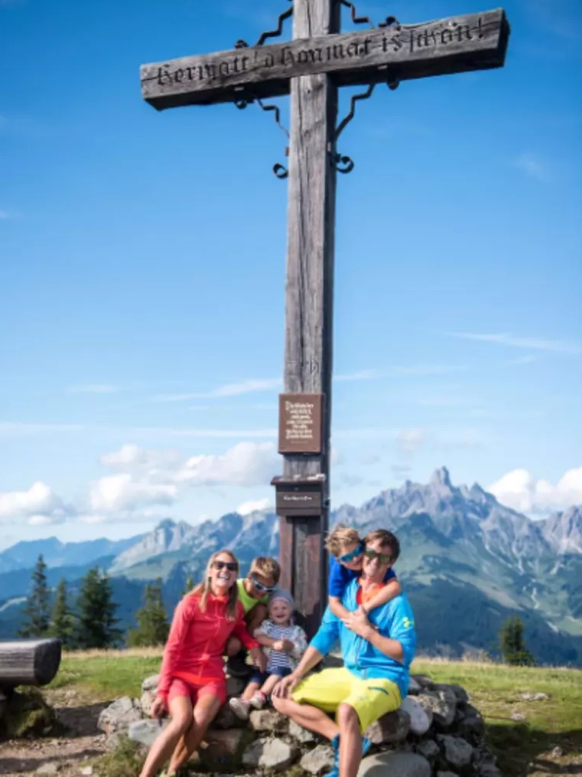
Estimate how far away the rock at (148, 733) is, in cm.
516.0
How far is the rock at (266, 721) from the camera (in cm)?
508.6
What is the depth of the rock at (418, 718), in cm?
496.9
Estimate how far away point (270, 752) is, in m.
4.973
